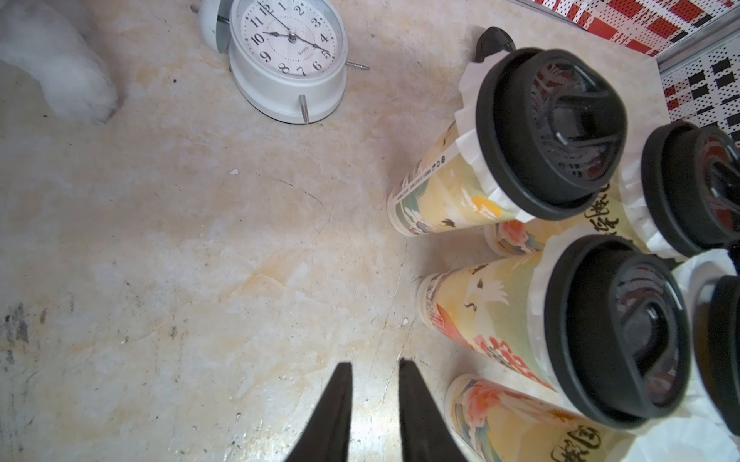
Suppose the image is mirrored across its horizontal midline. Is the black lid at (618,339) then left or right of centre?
Right
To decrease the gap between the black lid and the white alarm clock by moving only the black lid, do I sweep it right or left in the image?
Left
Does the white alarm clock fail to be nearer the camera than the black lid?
Yes
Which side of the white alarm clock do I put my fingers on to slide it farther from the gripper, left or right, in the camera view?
Right
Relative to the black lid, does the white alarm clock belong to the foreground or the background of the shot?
The background
